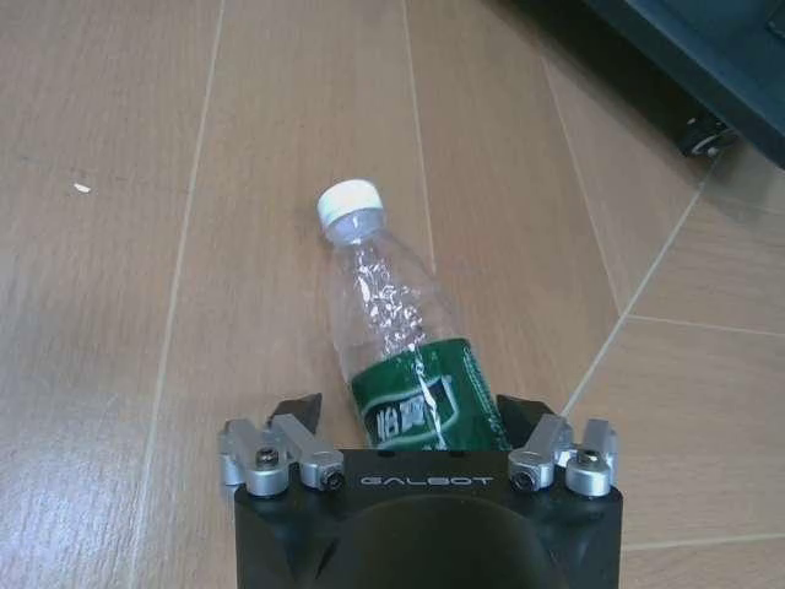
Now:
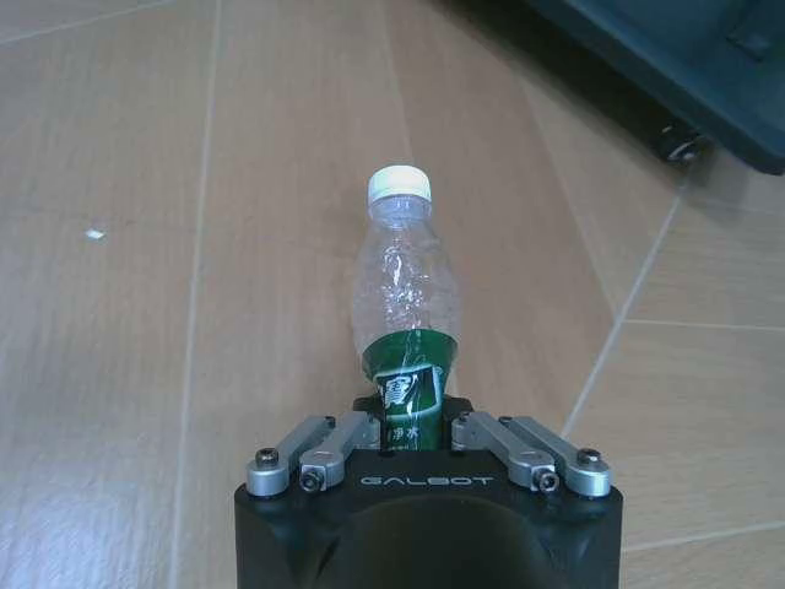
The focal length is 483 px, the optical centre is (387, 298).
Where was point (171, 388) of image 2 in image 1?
[148, 351]
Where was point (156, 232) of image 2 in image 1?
[146, 190]
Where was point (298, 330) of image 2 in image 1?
[286, 302]
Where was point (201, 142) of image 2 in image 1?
[201, 101]
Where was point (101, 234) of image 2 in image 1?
[89, 188]
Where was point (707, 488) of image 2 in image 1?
[700, 495]
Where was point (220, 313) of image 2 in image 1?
[206, 278]
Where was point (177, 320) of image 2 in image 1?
[160, 282]
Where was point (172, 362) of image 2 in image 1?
[152, 325]
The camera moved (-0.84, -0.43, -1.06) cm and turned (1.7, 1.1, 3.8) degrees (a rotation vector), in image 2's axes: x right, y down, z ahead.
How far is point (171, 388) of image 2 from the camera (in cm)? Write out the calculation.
In image 1: (148, 351)
Lens distortion: small
Corrected for the turn = (148, 351) rotated by (-1.7, -1.1, -3.8) degrees = (140, 382)
Parallax in x = 140 - 171 = -31 px
Pixels from centre = 140 - 387 = -247 px
Depth = (focal length × move right - pixels from centre × move ahead) / parallax = (483 × (-0.84) - (-247) × (-1.06)) / (-31) = (-405.72 - 261.82) / (-31) = -667.54 / (-31) = 21.5 cm
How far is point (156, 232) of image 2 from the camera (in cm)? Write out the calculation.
In image 1: (146, 190)
Lens distortion: small
Corrected for the turn = (146, 190) rotated by (-1.7, -1.1, -3.8) degrees = (130, 220)
Parallax in x = 130 - 156 = -26 px
Pixels from centre = 130 - 387 = -257 px
Depth = (focal length × move right - pixels from centre × move ahead) / parallax = (483 × (-0.84) - (-257) × (-1.06)) / (-26) = (-405.72 - 272.42) / (-26) = -678.14 / (-26) = 26.1 cm
